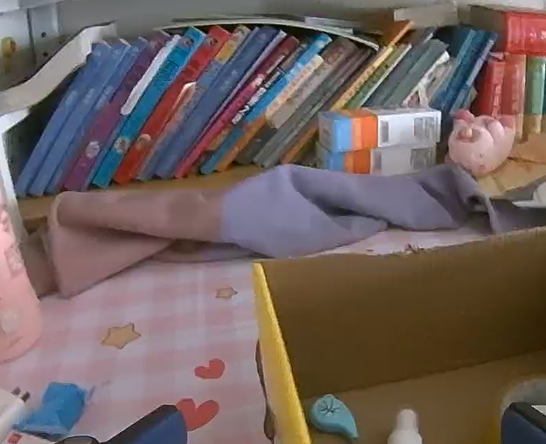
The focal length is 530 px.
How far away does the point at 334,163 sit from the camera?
62.2cm

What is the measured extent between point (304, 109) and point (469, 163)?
0.713 ft

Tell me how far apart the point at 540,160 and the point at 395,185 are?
0.188 meters

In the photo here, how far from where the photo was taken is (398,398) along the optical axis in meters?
0.350

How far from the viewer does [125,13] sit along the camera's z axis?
0.753m

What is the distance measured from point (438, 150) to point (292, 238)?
241mm

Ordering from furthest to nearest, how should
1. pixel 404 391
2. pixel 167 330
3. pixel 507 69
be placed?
pixel 507 69
pixel 167 330
pixel 404 391

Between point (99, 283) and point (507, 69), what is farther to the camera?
point (507, 69)

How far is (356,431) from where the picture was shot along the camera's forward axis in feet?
1.050

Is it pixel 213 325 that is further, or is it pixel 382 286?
pixel 213 325

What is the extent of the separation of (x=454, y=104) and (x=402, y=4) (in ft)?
0.689

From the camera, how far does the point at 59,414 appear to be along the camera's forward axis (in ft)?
1.113

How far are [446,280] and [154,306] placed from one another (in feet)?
0.915

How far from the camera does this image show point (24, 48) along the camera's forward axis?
0.707m

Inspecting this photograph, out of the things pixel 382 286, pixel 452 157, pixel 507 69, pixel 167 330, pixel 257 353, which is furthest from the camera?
pixel 507 69

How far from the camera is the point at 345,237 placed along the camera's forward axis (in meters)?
0.569

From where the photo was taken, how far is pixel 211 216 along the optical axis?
53.1 cm

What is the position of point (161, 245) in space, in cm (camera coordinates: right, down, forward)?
(-11.9, 2.3, 55.2)

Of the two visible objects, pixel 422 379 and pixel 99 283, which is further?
pixel 99 283

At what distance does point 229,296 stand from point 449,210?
0.280 m

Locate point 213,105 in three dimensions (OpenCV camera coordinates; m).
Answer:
(-0.076, -0.147, 0.646)

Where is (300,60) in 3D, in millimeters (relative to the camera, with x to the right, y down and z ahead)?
(30, -200, 631)

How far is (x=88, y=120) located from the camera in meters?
0.637
